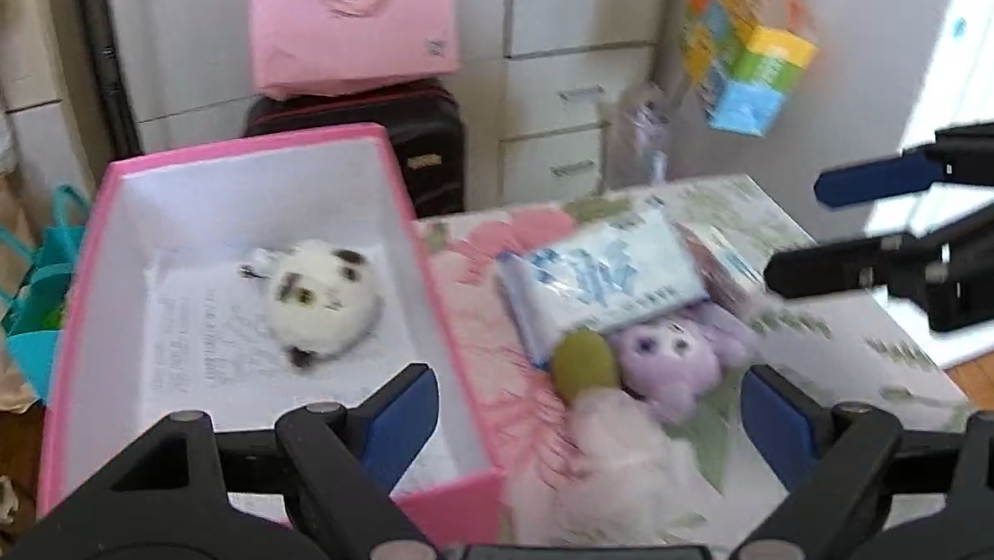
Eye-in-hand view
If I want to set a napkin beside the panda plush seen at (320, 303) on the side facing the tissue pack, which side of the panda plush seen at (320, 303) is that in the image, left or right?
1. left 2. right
2

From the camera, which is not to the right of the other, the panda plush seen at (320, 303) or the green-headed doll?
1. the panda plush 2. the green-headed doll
1

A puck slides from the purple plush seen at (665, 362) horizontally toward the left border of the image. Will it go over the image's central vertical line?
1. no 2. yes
2

